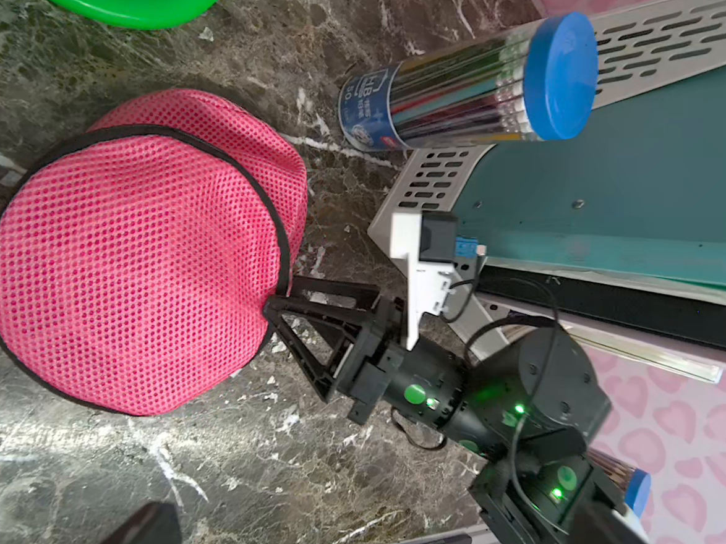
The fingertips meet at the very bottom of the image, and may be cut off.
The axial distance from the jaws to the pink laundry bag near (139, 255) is 16.9 cm.
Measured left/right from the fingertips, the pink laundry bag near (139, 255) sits 13.9 cm left.
